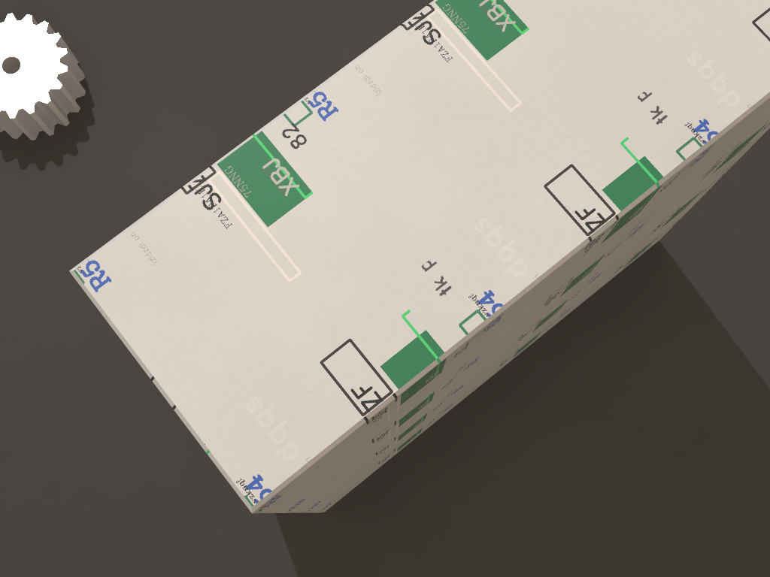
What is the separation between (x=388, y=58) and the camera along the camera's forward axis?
0.201m

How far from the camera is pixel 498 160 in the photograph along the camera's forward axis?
0.643ft

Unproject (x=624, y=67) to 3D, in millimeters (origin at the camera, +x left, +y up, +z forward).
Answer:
(-47, 44, 200)

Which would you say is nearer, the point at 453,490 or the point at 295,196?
the point at 295,196

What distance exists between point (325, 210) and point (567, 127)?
50 mm

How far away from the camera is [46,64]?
39.0 centimetres

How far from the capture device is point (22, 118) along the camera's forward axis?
0.392 meters

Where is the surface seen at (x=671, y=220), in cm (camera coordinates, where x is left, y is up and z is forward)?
(-9.4, 2.2, 33.2)

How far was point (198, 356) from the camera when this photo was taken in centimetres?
18.8

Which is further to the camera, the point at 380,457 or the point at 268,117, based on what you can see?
the point at 268,117

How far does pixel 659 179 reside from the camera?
195 millimetres

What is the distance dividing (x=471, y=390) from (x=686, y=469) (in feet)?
0.286

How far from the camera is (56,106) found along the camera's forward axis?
0.393m

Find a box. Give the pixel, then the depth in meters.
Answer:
(424, 225), 0.193 meters

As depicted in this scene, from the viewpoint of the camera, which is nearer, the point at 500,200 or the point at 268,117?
the point at 500,200

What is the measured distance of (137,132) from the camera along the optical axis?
408mm

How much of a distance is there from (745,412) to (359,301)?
0.242 meters

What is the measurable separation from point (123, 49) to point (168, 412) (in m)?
0.151
